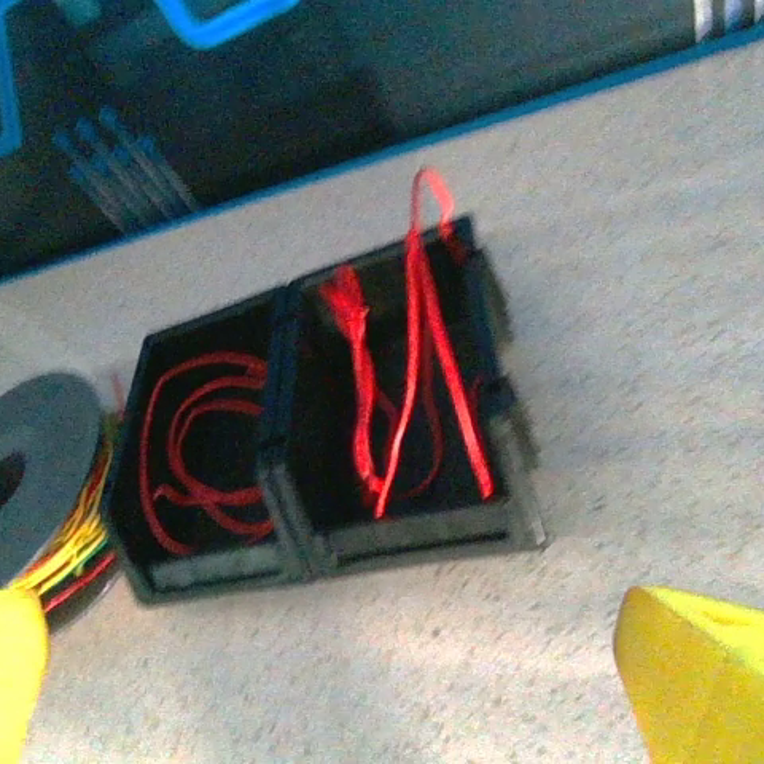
If I crop the image to keep only what lies left of the gripper, will the black round spool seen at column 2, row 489 still be in the crop? Answer: yes
Which side border of the image, left or right, has more space between it and the black round spool? Answer: right
